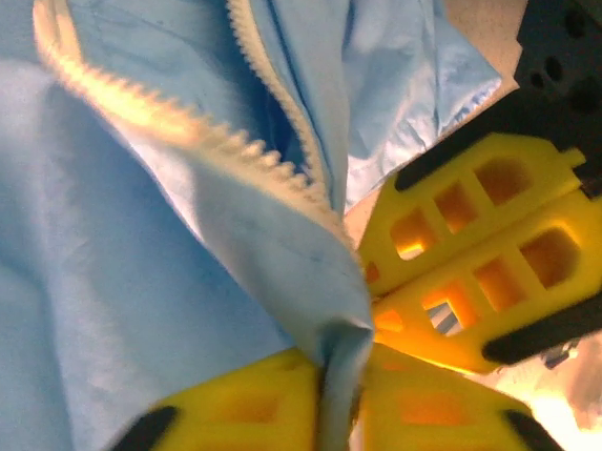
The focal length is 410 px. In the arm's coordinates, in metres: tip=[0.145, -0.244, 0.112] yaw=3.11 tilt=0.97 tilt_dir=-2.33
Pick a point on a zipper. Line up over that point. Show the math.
Zipper: at (58, 41)
Spot straight below the gripper: (163, 332)
Gap right in the image ≈ -0.050 m
Gap up in the image ≈ 0.108 m
Image right, in the arm's axes = (cos(yaw), sin(yaw)) = (cos(3.11), sin(3.11)) = (-1.000, 0.032)
Image up, in the arm's axes = (-sin(yaw), cos(yaw)) = (-0.032, -1.000)
Move = gap right × image right + gap up × image up = -0.050 × (-1.000, 0.032) + 0.108 × (-0.032, -1.000) = (0.047, -0.110) m
Goal = tip + move = (0.145, -0.244) + (0.047, -0.110) = (0.192, -0.354) m
Length of the move = √(0.047² + (-0.110)²) = 0.120 m
Lined up before moving (within 0.02 m)? 0.120 ≥ 0.02, so no
